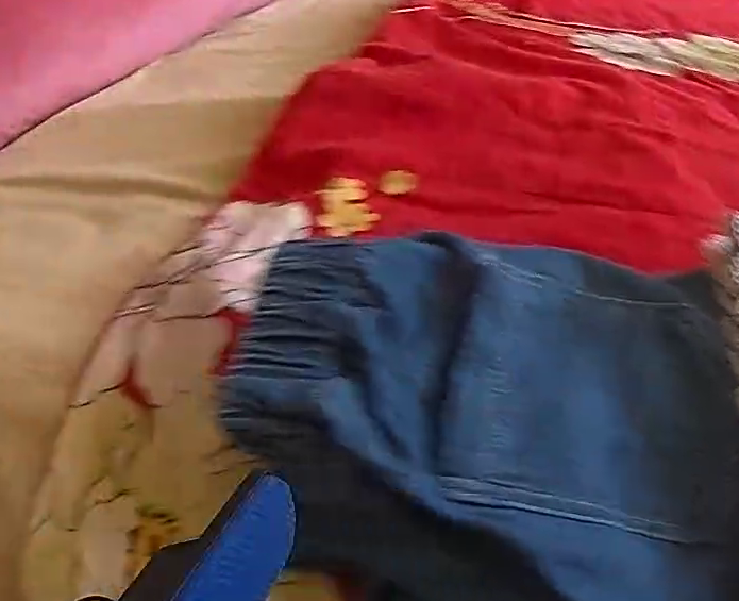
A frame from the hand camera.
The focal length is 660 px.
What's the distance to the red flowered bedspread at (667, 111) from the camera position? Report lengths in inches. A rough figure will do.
16 in
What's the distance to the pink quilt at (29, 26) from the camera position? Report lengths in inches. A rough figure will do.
19 in
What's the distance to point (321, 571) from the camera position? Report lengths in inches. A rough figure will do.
8 in
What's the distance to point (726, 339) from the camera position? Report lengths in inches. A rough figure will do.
9 in
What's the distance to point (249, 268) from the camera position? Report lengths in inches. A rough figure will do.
12 in
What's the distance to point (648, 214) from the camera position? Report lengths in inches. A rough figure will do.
13 in
